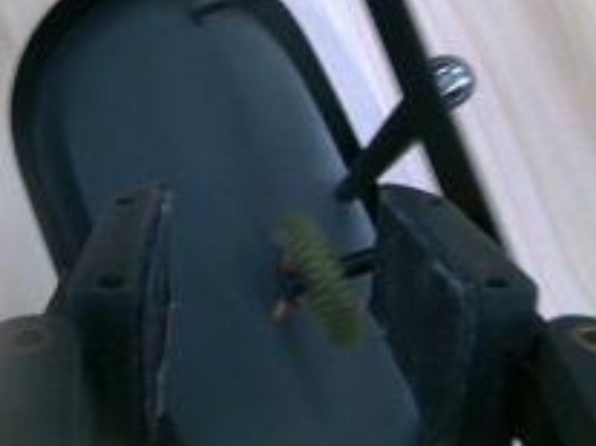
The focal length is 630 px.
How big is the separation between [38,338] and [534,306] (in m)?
0.056

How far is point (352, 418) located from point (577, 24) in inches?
8.97

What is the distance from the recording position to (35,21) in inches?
12.53

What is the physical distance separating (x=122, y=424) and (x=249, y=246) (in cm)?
24.0

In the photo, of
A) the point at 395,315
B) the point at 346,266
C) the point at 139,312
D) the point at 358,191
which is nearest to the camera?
the point at 139,312

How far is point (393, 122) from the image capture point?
18.8 cm

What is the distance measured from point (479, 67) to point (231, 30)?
0.128 m

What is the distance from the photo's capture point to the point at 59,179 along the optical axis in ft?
1.019

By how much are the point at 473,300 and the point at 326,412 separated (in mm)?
249

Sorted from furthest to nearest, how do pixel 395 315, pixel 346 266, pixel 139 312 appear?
pixel 346 266 > pixel 395 315 > pixel 139 312

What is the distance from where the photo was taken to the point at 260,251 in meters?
0.315

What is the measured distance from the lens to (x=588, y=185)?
0.327 m

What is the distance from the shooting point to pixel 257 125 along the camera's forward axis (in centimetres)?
31.9

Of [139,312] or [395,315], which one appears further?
[395,315]

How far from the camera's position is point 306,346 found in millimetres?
312

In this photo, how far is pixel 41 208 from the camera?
30.3cm

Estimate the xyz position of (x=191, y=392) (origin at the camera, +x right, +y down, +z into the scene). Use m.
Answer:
(-0.053, 0.084, 0.308)

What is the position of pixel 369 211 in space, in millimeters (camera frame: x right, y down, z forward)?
(34, -6, 317)

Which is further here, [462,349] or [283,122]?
[283,122]

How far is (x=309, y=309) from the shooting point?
31.3 centimetres

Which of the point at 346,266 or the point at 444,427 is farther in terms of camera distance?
the point at 346,266

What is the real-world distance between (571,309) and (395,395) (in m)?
0.095

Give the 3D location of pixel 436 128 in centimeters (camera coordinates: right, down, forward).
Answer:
(2.9, -2.0, 13.7)
